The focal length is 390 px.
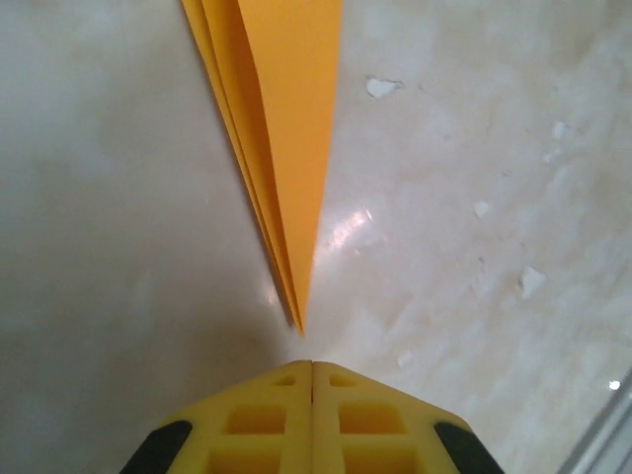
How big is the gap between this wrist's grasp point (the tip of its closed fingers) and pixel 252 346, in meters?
0.017

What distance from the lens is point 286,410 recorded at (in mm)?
69

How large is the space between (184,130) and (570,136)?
0.141 m

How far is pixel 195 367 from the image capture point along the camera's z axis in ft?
0.296

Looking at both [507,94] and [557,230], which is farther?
[557,230]

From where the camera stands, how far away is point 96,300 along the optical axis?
7.9cm

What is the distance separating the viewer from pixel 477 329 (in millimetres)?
136

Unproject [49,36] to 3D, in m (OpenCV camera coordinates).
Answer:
(-0.046, -0.036, 0.069)

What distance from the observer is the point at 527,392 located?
0.157 meters

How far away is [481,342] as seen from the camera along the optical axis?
0.138 m

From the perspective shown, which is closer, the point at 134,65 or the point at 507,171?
the point at 134,65

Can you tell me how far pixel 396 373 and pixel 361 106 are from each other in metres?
0.080

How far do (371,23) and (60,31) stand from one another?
0.228 ft

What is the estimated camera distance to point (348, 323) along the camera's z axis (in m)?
0.109

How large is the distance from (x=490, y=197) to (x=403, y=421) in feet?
0.294

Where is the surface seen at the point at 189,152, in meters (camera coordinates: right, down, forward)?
(-0.026, -0.019, 0.083)

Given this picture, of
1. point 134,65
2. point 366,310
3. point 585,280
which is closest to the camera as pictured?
point 134,65

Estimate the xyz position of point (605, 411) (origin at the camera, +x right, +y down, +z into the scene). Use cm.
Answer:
(14.8, 8.5, 19.2)

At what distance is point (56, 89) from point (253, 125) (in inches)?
1.44

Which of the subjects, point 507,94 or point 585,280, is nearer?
point 507,94

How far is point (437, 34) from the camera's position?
10.9 centimetres

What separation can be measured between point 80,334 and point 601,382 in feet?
0.731

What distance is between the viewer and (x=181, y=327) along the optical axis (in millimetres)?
87

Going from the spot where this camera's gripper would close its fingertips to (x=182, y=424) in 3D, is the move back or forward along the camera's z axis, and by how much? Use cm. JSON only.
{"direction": "back", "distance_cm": 3.0}

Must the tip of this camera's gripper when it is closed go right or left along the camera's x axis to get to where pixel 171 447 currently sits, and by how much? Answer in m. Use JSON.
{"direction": "left", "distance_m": 0.021}

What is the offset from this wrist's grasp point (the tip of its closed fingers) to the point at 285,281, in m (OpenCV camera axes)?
(-0.007, -0.024, 0.000)

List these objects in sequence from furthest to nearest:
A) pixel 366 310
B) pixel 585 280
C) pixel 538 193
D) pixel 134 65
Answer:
pixel 585 280
pixel 538 193
pixel 366 310
pixel 134 65
